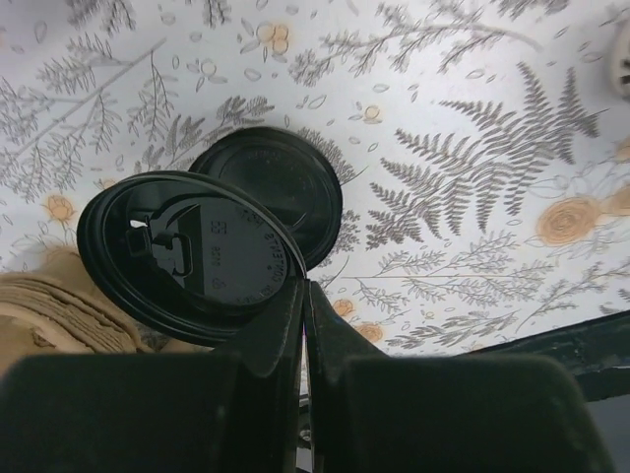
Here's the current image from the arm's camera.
which nearer the black plastic lid located at (187,256) or the surface at (23,290): the black plastic lid located at (187,256)
3D distance between the surface at (500,290) and the black plastic lid located at (187,256): 24.9 centimeters
range the surface at (56,236) to the surface at (504,353): 38.7 centimeters
the surface at (500,290) range from camera: 30.3 centimeters
sensor-to-surface at (513,115) distance: 22.2 centimeters
distance the surface at (406,255) to the surface at (23,290): 25.0 centimeters
